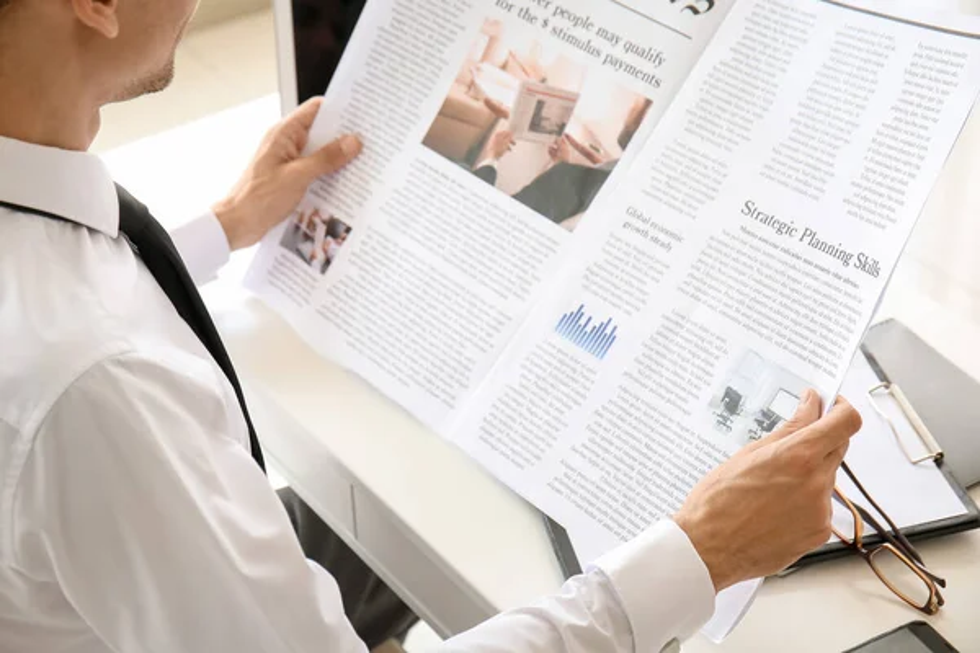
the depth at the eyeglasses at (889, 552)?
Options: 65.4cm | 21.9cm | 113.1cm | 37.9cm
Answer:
113.1cm
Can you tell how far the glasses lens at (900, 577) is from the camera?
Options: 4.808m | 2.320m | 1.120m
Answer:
1.120m
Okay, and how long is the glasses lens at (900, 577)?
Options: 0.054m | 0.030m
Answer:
0.054m
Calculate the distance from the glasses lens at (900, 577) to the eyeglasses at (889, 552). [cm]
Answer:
2.0cm
